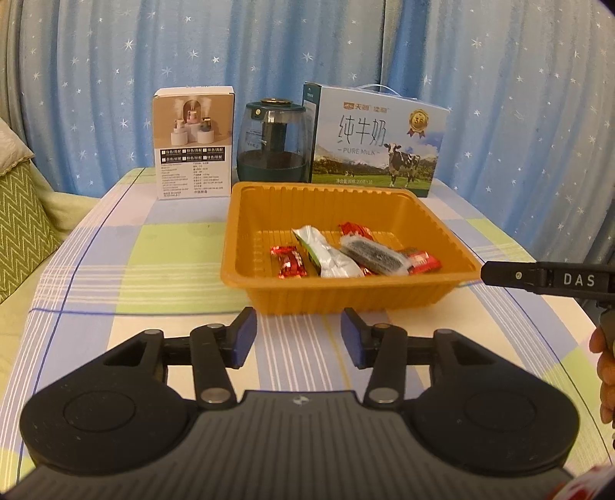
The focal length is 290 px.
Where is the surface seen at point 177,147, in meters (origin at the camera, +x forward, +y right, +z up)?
(0.416, -0.198, 0.155)

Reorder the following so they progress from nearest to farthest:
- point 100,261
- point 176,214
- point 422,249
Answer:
point 100,261
point 422,249
point 176,214

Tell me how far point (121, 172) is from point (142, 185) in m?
0.469

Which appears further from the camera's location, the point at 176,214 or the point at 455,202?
the point at 455,202

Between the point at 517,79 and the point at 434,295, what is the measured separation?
0.752 meters

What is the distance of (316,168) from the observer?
494 mm

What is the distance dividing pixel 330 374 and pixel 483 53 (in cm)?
84.0

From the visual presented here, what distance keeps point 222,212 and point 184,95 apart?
0.199 meters

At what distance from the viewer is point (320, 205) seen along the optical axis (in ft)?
1.320

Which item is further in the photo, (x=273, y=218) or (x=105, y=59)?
(x=105, y=59)

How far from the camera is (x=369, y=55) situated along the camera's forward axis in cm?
53.9

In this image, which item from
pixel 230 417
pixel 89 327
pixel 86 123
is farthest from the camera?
pixel 86 123

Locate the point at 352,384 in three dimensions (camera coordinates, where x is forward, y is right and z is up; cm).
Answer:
(22.6, 4.6, -12.3)

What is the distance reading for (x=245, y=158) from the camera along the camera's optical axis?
46.0 cm

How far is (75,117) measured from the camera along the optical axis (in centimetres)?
72.6

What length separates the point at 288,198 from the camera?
15.43 inches

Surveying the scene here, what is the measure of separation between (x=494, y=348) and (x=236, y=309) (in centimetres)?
29.7

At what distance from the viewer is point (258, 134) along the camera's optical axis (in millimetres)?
432

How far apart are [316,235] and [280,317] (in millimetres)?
120

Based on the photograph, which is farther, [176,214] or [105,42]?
[105,42]

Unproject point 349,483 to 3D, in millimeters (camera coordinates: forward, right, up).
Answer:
(36, 8, -41)

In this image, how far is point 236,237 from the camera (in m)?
0.269

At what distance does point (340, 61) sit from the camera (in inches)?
21.91
